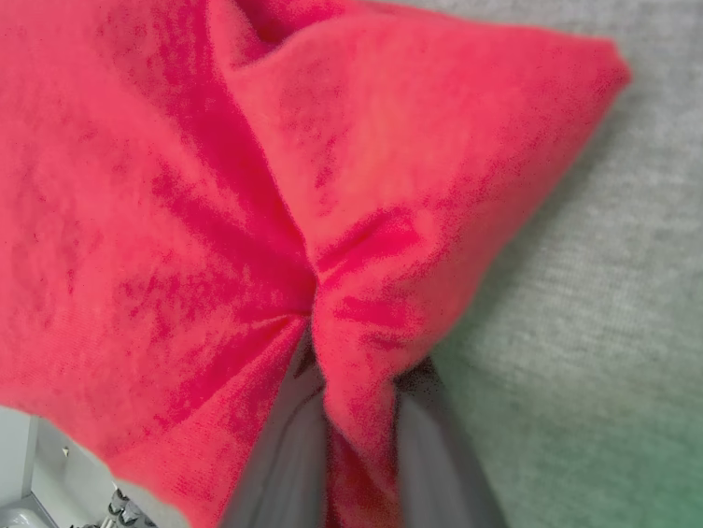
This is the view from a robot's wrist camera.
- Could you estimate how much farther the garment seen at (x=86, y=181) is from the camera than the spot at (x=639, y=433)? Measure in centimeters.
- 3.4 centimetres
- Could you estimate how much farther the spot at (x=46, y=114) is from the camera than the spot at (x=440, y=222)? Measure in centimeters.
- 3.6 centimetres
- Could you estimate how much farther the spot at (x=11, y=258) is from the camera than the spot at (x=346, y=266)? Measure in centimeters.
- 3.6 centimetres
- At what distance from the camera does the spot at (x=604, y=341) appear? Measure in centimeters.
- 7.6 centimetres
